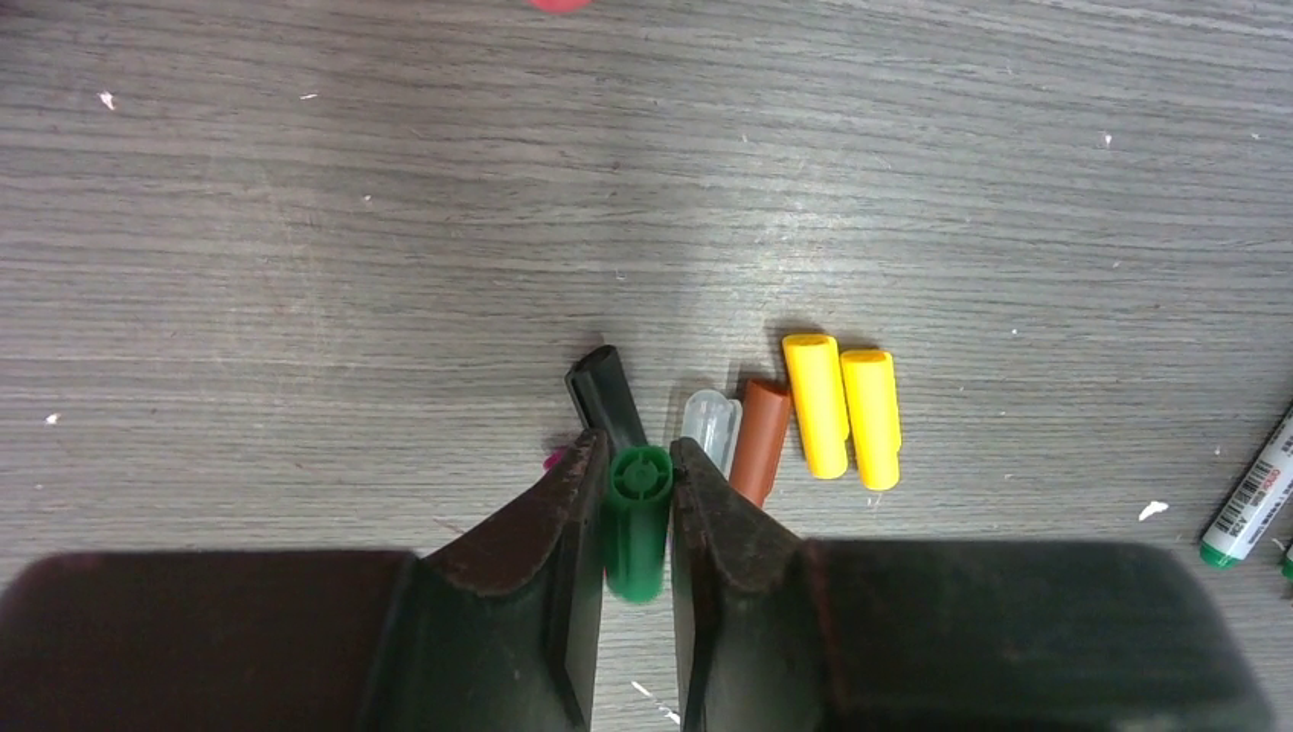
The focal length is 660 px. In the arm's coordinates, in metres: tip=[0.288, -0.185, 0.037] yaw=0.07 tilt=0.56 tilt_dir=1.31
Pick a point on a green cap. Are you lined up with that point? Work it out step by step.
Green cap: at (638, 526)
Spot straight below the gripper: (635, 449)
Offset right in the image ≈ -0.004 m
Offset up in the image ≈ -0.004 m
Image right, in the arm's axes = (cos(yaw), sin(yaw)) = (cos(0.07), sin(0.07)) = (0.998, 0.070)
Image up, in the arm's axes = (-sin(yaw), cos(yaw)) = (-0.070, 0.998)
Move = offset right × image right + offset up × image up = -0.004 × (0.998, 0.070) + (-0.004) × (-0.070, 0.998) = (-0.004, -0.004) m
New position = tip + move = (0.288, -0.185) + (-0.004, -0.004) = (0.284, -0.189) m
Distance to move = √((-0.004)² + (-0.004)²) = 0.006 m
Lined up (within 0.02 m)? 0.006 < 0.02, so yes
